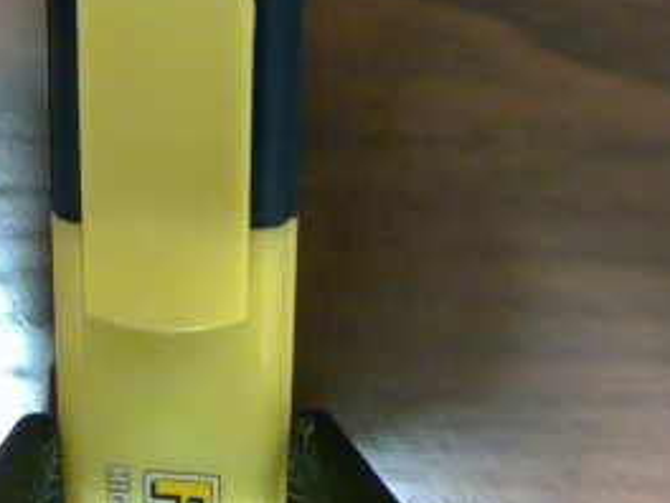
the point at (513, 387) or the point at (148, 186) nearer camera	The point at (148, 186).
the point at (366, 293) camera range	9.6 cm.
distance from camera to the point at (24, 313)	9.2 cm.
farther of the point at (277, 209) and the point at (572, 420)	The point at (572, 420).
the point at (587, 181) camera range	9.4 cm.
straight-line distance the point at (24, 313) to the point at (277, 209)	3.6 cm.
